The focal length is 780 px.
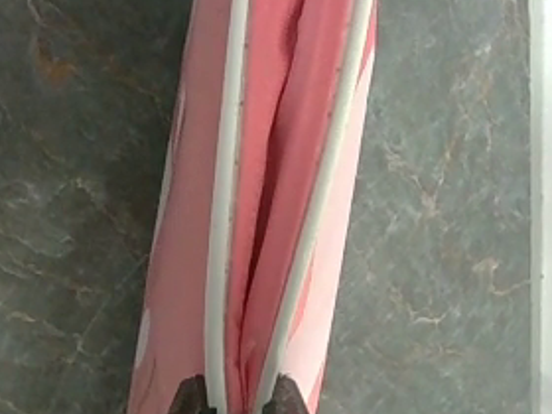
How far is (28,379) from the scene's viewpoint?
34.8 cm

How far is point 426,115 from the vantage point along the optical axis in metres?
0.457

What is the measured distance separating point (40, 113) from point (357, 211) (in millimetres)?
214

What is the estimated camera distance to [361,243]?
1.557 feet

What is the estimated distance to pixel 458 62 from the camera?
17.87 inches

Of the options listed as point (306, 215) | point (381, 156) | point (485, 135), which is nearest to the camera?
point (306, 215)

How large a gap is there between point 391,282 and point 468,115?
0.118 metres

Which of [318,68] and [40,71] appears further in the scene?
[40,71]

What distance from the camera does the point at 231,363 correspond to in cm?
13.7

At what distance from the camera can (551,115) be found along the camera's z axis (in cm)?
55.2

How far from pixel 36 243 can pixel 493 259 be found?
0.393 meters

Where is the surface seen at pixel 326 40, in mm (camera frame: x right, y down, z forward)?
(9, -30, 146)

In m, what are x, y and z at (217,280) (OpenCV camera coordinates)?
(-0.011, 0.014, 0.140)

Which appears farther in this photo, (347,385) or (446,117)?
(347,385)

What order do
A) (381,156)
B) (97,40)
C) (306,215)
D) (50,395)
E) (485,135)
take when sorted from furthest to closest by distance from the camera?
(485,135), (381,156), (50,395), (97,40), (306,215)

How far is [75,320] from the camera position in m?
0.351

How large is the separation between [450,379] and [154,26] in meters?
0.457

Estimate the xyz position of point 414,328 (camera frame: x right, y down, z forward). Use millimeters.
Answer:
(103, 91, 574)

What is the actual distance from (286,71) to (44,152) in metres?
0.181

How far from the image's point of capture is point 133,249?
1.167ft

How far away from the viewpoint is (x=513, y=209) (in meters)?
0.585

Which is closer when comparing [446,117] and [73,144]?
[73,144]
